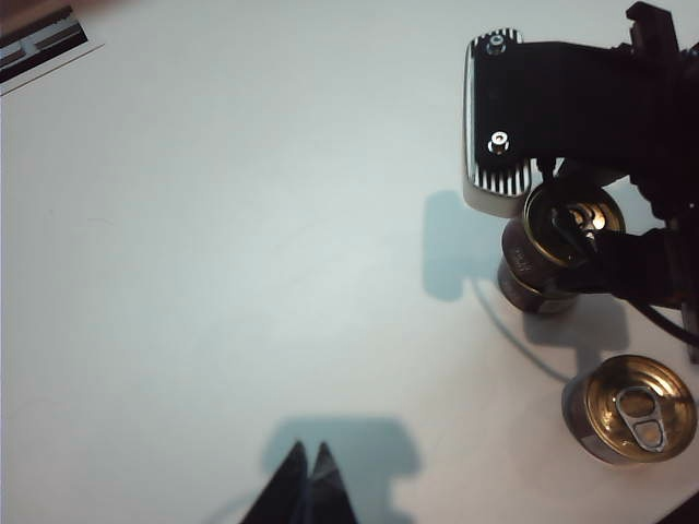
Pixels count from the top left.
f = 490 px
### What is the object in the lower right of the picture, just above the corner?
A small ring-pull can

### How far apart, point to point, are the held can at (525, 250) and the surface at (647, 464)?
around 13.9 centimeters

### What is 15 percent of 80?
12

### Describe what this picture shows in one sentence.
A black robot arm reaches over small ring-pull cans on a white surface, with the tips of another dark gripper visible at the bottom edge.

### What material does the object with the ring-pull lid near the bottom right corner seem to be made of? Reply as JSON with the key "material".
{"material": "metal"}

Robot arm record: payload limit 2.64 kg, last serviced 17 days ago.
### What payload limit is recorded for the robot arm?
2.64 kg

